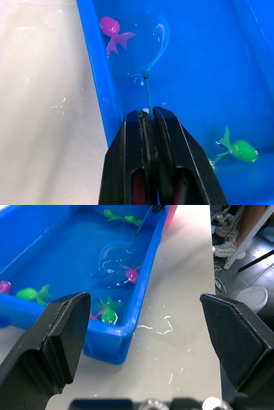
Query: What distance separates the spot at pixel column 105, row 119 from the camera? In cm, please. No need to be exact. Answer in JSON.
Result: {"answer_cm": 9}
Query: What distance separates the spot at pixel column 187, row 151 from the camera? In cm, please. No need to be exact. Answer in JSON.
Result: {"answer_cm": 6}
Query: What distance separates the spot at pixel column 137, row 119 from the camera? In cm, please. No need to be exact. Answer in JSON.
Result: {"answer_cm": 8}
Query: What distance separates the spot at pixel column 11, row 19 from the camera? In cm, please. No need to be exact. Answer in JSON.
Result: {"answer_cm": 20}
Query: What distance separates the spot at pixel column 97, row 71 from the camera? In cm, please. No need to be exact. Answer in JSON.
Result: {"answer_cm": 10}
Query: What distance separates the spot at pixel column 120, row 51 from the camera? In cm, please. No need to be exact. Answer in JSON.
Result: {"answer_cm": 17}
